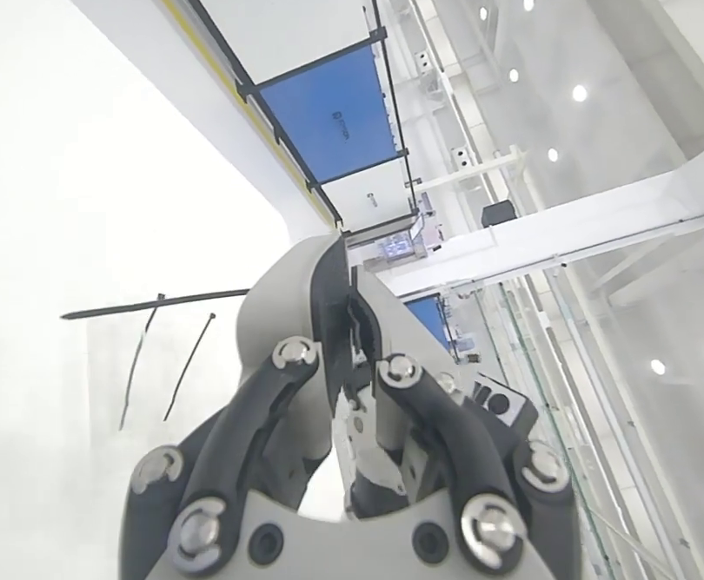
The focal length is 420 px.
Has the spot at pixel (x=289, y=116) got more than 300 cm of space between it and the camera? no
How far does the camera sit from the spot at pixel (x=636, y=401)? about 463.1 cm
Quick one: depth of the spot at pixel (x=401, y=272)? about 422.6 cm
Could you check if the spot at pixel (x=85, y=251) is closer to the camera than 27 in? yes
